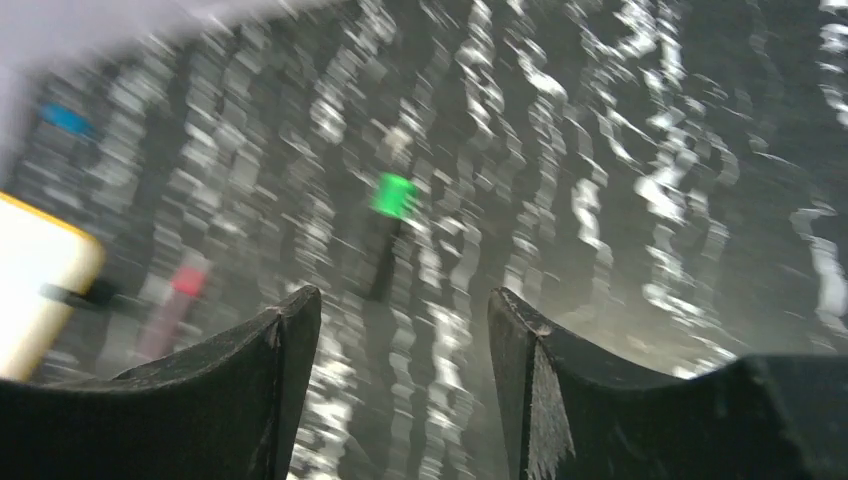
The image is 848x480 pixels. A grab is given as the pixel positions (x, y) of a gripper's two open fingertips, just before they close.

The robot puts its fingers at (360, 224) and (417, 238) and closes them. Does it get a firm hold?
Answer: Yes

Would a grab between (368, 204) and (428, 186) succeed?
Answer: Yes

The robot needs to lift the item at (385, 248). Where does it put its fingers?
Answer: [[364, 232], [407, 243]]

